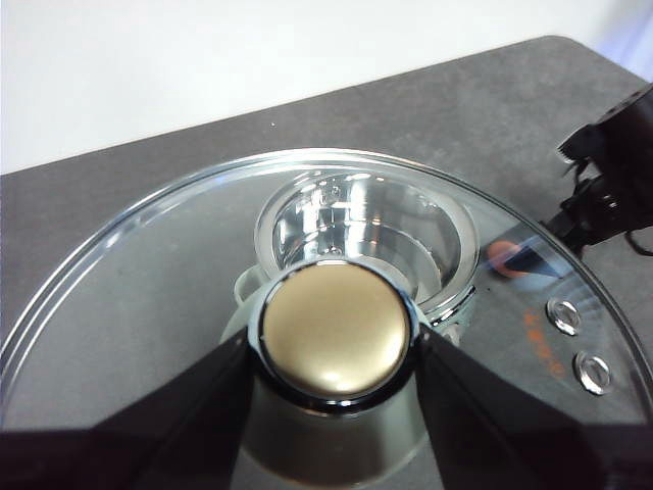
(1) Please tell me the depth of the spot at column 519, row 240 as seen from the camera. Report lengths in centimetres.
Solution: Around 20.5 centimetres.
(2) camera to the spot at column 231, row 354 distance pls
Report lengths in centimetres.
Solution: 10.9 centimetres or so.
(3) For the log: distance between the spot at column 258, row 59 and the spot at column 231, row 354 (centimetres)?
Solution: Somewhere around 78.7 centimetres.
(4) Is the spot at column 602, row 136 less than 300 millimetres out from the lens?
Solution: nope
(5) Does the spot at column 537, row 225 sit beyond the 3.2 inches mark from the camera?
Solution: yep
